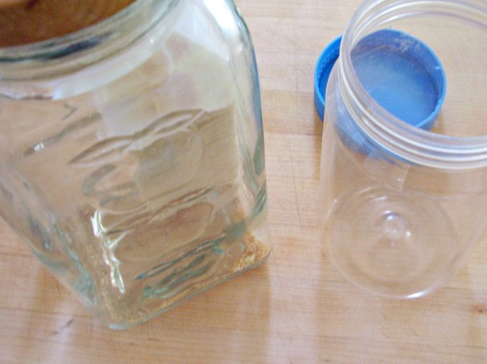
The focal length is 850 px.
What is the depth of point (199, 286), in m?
0.525
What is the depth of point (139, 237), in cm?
48.8
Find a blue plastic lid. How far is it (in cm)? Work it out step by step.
Position in the image: (390, 76)
Opposite edges: (318, 57), (444, 90)
Size in pixels = sqrt((444 - 318)^2 + (90 - 57)^2) = 130 px
Physical size ≈ 8.8 cm
Distance from the camera = focal length * physical size / size in pixels = 850 * 8.8 / 130 = 57.5 cm
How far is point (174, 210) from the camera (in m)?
0.484
